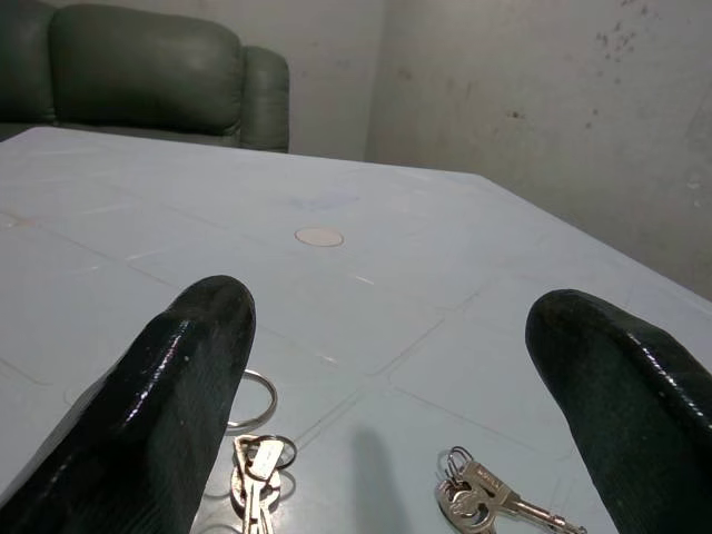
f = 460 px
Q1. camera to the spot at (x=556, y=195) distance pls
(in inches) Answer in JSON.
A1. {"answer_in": 33.2}

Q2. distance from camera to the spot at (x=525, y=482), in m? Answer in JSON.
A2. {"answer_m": 0.210}

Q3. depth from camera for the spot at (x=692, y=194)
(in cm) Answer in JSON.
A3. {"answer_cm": 62.2}

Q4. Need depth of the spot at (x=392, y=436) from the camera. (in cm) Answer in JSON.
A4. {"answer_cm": 22.5}

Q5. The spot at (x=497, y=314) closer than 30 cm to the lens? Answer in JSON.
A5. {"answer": false}

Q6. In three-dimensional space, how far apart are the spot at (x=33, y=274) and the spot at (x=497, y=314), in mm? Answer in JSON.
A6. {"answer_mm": 347}

